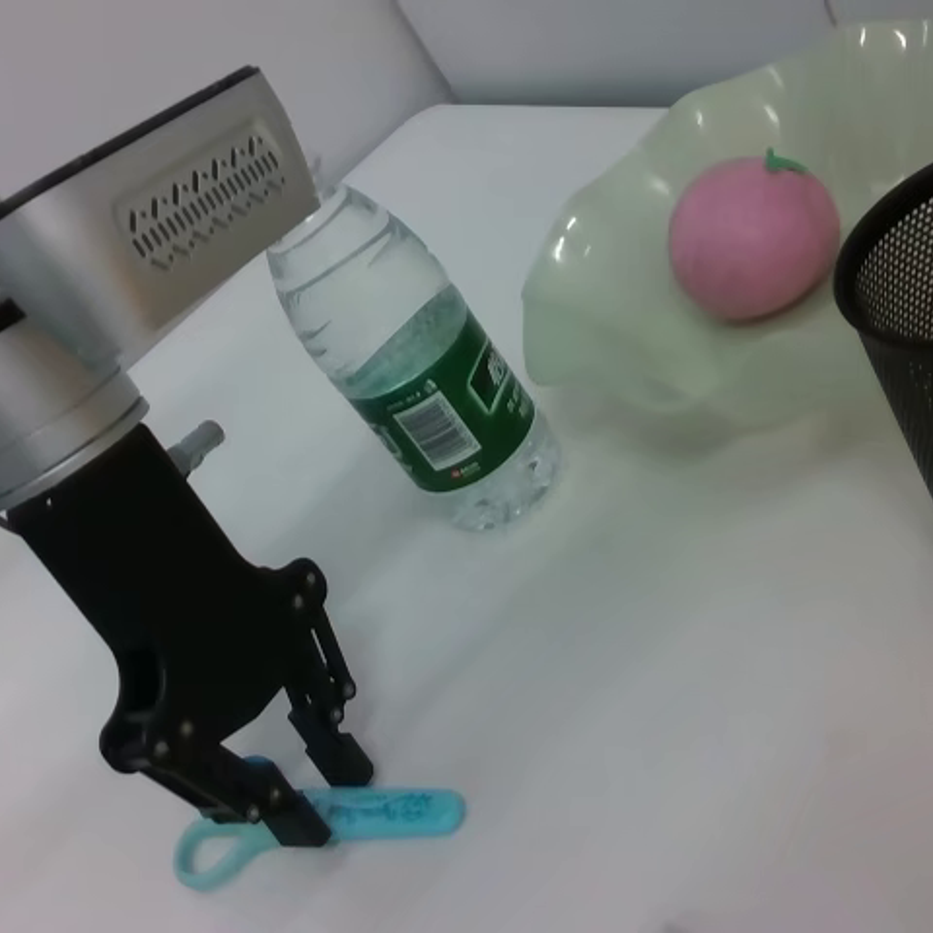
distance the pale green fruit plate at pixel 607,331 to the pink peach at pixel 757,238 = 74 mm
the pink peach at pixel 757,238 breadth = 65 mm
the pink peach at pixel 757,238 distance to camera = 445 mm
